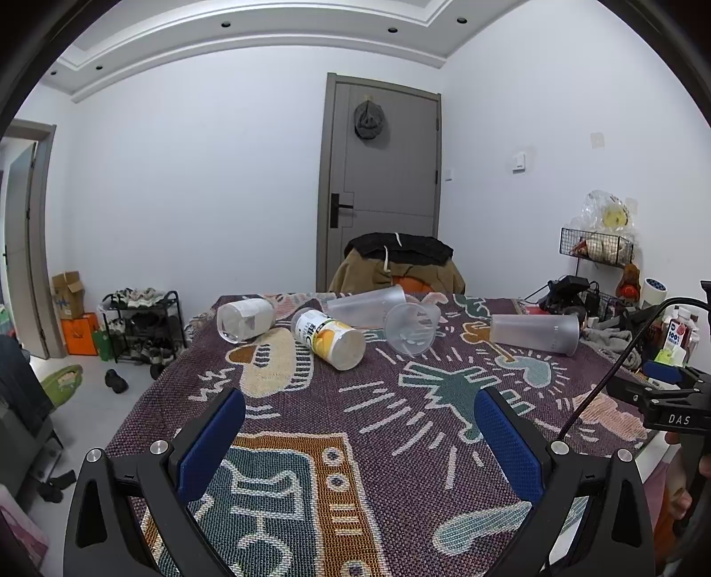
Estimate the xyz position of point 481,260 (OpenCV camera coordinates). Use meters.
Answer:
(0.722, -0.279, 1.469)

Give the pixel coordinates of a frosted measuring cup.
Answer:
(412, 329)

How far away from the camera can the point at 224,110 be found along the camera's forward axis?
1331 millimetres

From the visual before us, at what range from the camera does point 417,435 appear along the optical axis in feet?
0.871

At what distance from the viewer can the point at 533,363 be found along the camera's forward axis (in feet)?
1.348

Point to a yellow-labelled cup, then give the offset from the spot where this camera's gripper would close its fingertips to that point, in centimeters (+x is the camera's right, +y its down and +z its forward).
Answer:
[329,338], offset (-3.9, 0.7, 24.5)

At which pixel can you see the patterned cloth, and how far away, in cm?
(400, 444), 25.2 cm

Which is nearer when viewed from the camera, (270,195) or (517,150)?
(517,150)

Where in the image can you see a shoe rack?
[142, 323]

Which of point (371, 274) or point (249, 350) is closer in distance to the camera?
point (249, 350)

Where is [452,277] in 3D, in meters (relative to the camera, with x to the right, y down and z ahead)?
(0.429, -0.140, 1.190)

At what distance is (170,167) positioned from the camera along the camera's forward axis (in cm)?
136.5

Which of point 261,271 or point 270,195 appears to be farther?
point 261,271

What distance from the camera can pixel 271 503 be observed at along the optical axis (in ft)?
0.561

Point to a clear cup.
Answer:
(244, 319)

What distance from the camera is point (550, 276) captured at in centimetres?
96.9

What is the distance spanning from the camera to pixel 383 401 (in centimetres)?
32.3

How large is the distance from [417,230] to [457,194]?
416 millimetres

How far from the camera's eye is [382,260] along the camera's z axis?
1221mm

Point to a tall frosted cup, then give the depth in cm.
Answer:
(536, 333), 44.7 cm

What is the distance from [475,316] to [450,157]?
5.014 ft

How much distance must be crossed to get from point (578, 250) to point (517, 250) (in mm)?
453

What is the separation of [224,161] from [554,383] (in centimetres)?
197.2
